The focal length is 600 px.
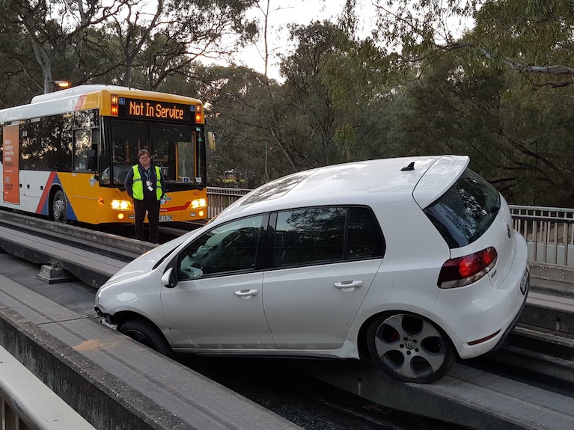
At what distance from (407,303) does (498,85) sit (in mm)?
25208

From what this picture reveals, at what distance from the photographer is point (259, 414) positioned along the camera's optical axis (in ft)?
11.3

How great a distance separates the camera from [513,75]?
77.4 ft

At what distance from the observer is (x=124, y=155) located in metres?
12.7

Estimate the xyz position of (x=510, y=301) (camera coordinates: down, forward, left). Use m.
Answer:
(0.60, 4.16, -1.55)

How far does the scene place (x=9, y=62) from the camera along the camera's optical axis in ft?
112

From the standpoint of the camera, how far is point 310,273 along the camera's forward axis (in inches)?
174

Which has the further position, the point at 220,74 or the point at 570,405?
the point at 220,74

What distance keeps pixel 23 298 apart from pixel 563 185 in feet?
79.3

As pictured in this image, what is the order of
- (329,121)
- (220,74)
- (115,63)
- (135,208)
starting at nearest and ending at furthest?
(135,208), (329,121), (115,63), (220,74)

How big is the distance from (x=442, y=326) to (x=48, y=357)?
8.99ft

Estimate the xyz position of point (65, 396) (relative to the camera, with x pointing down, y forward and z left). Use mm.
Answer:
(1230, 4112, 1498)

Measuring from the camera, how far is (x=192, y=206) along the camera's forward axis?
541 inches

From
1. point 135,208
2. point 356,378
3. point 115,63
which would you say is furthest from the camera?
point 115,63

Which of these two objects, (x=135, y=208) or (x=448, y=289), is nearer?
(x=448, y=289)

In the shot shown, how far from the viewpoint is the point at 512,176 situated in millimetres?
26953

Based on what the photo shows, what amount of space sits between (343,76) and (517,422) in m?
15.7

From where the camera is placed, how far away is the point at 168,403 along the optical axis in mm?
3718

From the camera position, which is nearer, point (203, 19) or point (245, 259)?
point (245, 259)

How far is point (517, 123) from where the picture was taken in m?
26.1

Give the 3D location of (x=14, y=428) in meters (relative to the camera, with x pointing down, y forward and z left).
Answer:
(0.83, 2.37, 1.06)

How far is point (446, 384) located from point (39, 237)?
9376 mm

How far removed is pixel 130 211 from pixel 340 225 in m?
9.24
